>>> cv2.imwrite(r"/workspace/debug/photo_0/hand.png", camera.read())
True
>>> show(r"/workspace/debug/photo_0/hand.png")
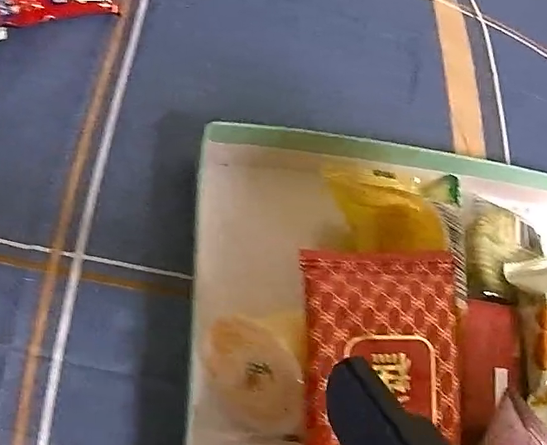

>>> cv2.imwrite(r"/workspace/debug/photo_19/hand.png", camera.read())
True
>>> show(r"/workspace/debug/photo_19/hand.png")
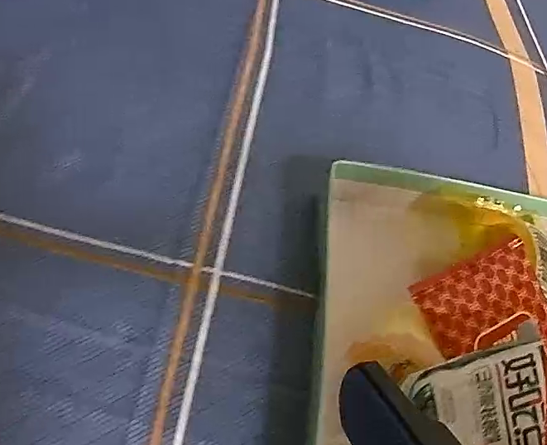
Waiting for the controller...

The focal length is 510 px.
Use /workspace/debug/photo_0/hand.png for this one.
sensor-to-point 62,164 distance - 21 centimetres
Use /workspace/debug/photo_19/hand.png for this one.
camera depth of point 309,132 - 29 centimetres
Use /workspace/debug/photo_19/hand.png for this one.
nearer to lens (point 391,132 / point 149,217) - Point 149,217
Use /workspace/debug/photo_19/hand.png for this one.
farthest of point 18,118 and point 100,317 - Point 18,118
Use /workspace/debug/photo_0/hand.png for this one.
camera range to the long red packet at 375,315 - 17 centimetres
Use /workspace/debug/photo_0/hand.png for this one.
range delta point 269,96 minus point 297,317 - 7 centimetres
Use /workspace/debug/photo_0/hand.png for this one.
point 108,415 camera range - 18 centimetres
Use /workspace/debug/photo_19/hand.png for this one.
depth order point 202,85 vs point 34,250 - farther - Point 202,85
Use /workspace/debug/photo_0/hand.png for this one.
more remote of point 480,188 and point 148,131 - Point 480,188
